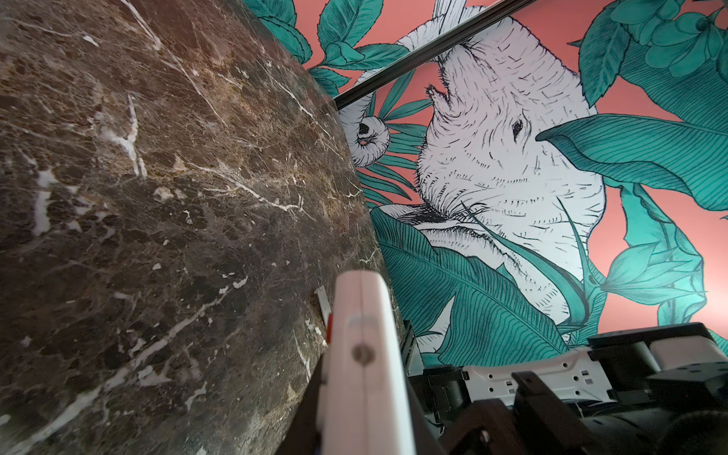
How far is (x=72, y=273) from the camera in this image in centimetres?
15.2

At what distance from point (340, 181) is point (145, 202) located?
1.524 ft

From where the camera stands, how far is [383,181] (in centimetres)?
85.7

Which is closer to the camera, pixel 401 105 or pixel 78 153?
pixel 78 153

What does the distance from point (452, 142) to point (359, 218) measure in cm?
37.8

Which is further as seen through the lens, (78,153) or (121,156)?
(121,156)

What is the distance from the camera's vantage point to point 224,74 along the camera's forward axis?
13.60 inches

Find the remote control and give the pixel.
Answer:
(360,314)

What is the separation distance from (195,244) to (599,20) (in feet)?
3.362

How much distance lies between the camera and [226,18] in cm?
39.6

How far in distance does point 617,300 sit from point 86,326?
3.159 ft

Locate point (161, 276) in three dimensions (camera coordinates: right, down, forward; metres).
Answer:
(-0.149, 0.041, 0.195)

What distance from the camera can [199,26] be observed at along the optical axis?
1.080ft

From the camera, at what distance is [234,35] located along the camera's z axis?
399 millimetres

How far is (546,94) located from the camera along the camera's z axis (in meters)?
0.702

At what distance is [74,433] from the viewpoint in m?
0.133

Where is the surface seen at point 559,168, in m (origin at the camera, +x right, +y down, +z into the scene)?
(0.546, -0.127, 0.686)

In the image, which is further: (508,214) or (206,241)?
(508,214)
